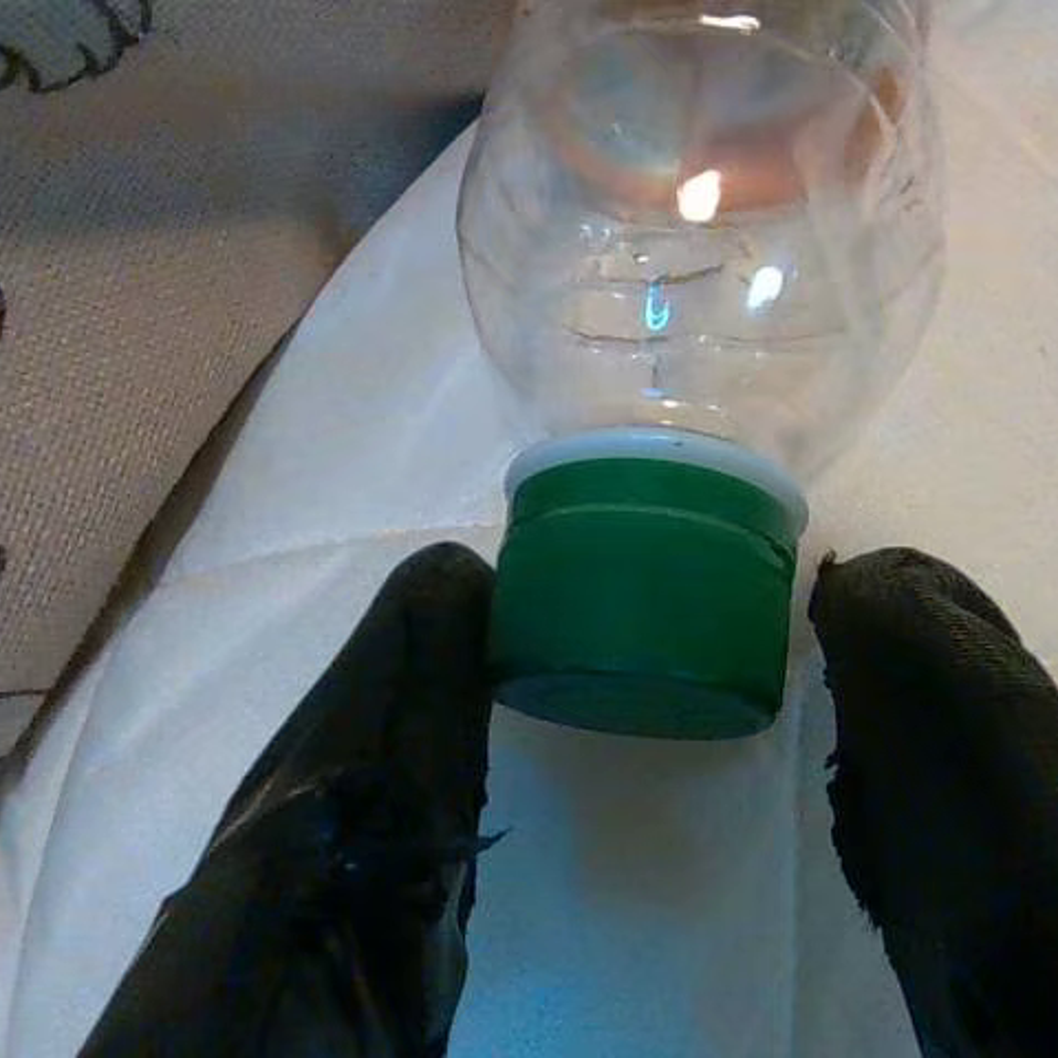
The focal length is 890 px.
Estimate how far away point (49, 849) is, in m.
0.13
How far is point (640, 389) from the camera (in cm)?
10.7
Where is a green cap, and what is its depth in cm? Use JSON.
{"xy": [649, 607], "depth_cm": 7.9}
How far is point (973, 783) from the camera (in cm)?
6.5
